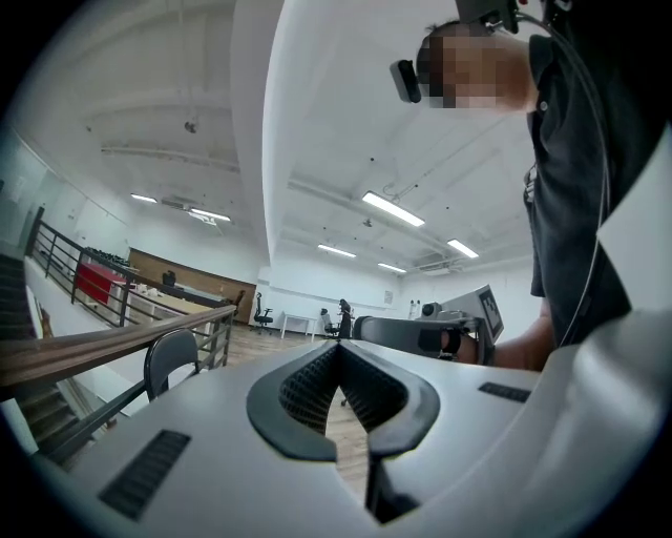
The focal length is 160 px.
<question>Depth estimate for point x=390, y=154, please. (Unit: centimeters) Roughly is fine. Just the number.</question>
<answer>225</answer>
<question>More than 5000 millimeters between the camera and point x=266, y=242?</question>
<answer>no</answer>
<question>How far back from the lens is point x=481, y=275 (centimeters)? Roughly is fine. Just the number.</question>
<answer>400</answer>
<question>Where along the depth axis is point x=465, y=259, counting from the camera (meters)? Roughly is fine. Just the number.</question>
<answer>4.21</answer>
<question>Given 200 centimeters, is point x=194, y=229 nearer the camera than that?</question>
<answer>no</answer>
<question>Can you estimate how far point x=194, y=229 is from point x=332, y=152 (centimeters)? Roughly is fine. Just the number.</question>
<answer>539</answer>
